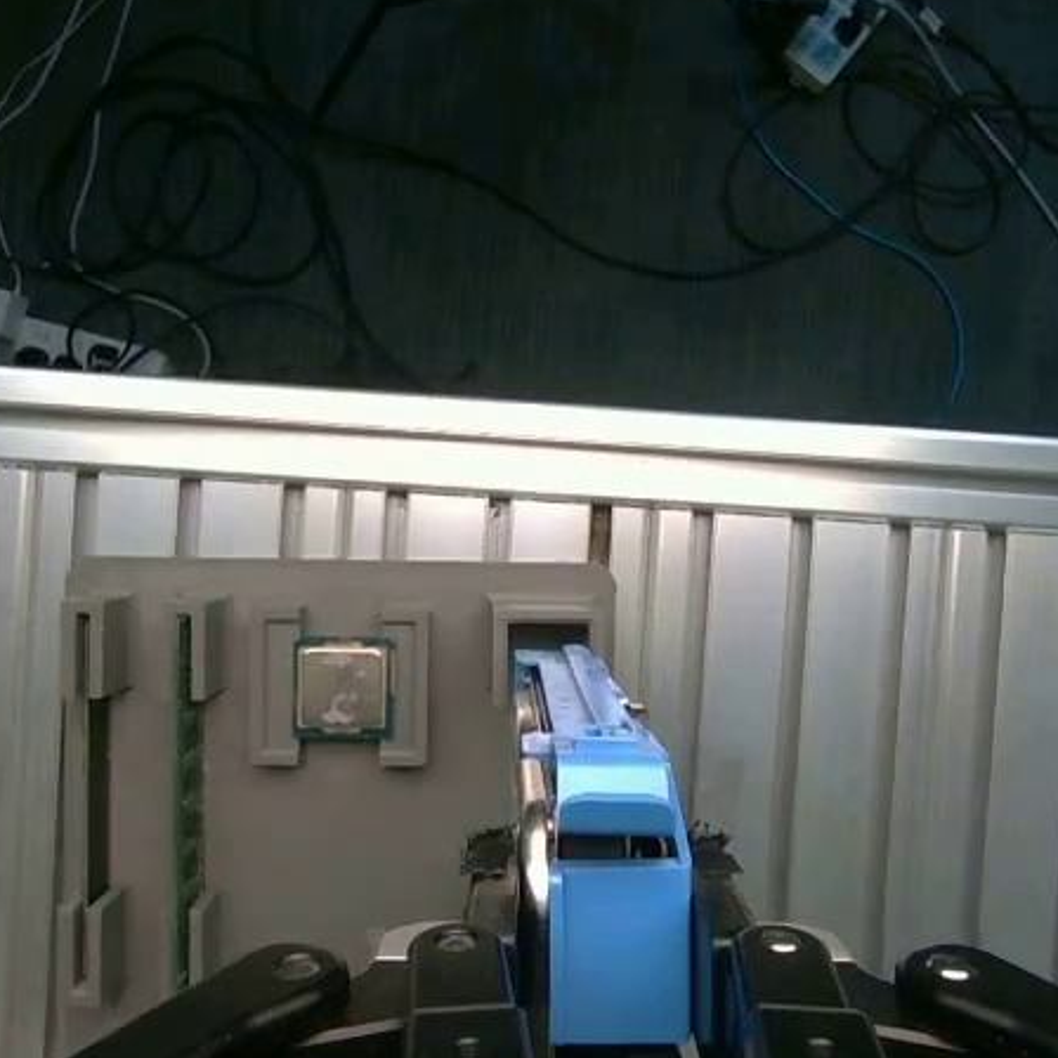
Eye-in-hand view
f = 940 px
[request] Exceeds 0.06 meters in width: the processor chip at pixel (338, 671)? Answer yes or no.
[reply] No
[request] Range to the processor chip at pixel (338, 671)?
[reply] 341 millimeters
